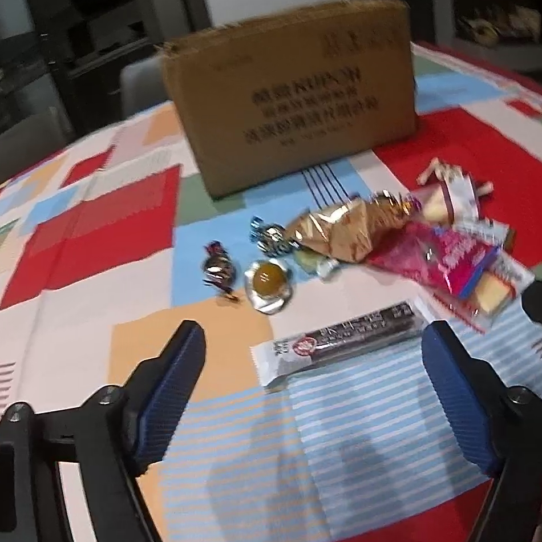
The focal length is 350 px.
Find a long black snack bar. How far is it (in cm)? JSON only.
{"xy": [277, 359], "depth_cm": 18.6}
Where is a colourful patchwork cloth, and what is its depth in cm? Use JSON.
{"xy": [340, 477], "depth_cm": 14.3}
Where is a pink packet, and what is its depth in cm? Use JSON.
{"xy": [442, 258], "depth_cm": 20.9}
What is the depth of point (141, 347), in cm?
22.3
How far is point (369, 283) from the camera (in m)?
0.235
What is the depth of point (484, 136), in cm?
35.6
